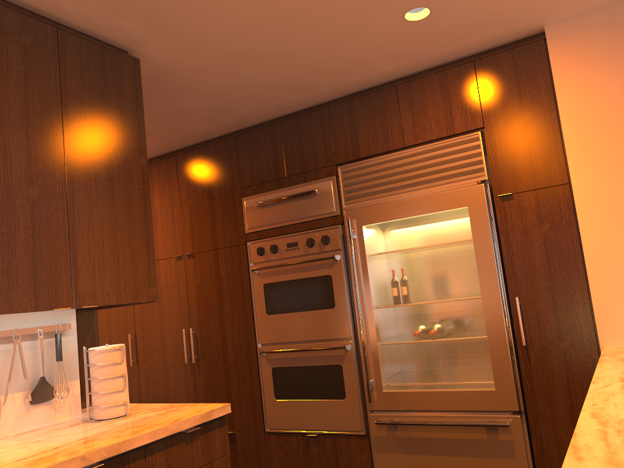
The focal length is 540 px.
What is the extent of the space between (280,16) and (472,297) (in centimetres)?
179

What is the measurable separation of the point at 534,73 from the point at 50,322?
2699mm

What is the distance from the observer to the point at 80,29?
238 cm

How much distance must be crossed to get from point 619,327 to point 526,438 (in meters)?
0.75

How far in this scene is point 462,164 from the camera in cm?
308

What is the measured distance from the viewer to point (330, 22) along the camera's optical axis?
8.43ft

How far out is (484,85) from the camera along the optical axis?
119 inches

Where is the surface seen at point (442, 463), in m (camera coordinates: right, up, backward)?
(0.73, -1.29, -3.03)

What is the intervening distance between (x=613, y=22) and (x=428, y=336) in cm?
189

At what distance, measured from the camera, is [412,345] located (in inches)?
125

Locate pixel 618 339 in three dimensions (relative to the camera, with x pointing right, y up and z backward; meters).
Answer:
(1.48, -0.51, -2.61)

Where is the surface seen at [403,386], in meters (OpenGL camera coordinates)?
(0.54, -0.90, -3.20)

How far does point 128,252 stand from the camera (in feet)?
7.82

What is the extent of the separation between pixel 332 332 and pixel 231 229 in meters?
1.08

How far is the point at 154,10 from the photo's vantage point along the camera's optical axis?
2296 mm

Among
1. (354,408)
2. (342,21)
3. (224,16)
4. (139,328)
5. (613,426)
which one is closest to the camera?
(613,426)

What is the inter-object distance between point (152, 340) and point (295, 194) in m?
1.73

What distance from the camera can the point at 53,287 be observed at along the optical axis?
2.05 m

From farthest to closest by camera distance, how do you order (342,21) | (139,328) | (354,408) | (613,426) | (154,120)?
(139,328) > (154,120) > (354,408) > (342,21) > (613,426)

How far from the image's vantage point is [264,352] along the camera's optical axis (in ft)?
12.0

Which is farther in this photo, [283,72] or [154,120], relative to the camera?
[154,120]

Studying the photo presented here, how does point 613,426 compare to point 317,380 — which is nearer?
point 613,426
